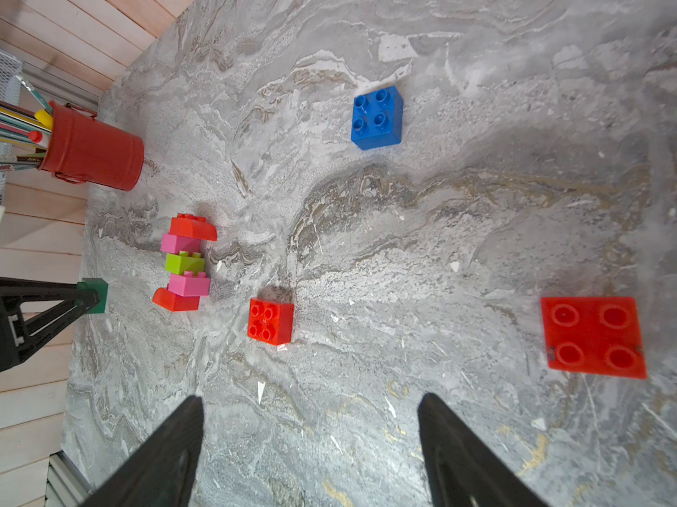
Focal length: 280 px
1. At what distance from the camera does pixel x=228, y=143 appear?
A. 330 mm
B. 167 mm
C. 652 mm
A
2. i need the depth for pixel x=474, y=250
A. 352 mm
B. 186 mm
B
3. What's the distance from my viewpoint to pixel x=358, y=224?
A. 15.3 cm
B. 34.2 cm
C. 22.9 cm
C
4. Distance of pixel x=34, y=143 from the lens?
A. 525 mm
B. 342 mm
B
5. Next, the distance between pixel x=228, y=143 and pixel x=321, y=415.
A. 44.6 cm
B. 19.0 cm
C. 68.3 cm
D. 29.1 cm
D
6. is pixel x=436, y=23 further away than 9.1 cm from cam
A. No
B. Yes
B
